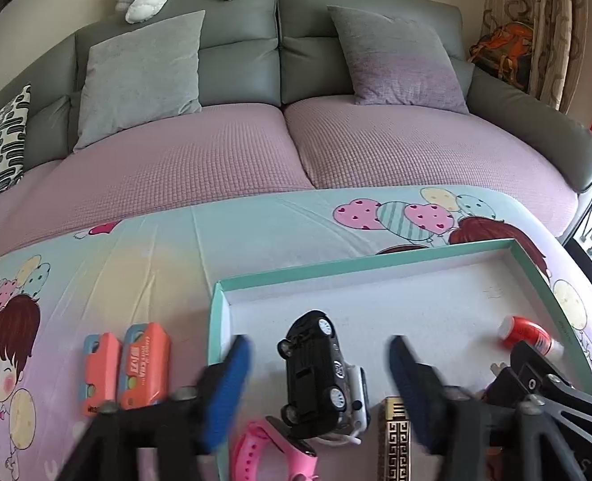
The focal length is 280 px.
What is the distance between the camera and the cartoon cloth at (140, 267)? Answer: 24.7 centimeters
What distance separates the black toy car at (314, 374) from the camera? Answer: 12.5 centimeters
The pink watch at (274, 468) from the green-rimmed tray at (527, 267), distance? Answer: 28.4 centimeters
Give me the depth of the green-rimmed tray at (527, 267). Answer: 20.1 centimeters
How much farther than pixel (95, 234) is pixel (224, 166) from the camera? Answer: 11.5 centimeters
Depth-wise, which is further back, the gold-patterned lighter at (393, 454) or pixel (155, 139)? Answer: Pixel (155, 139)
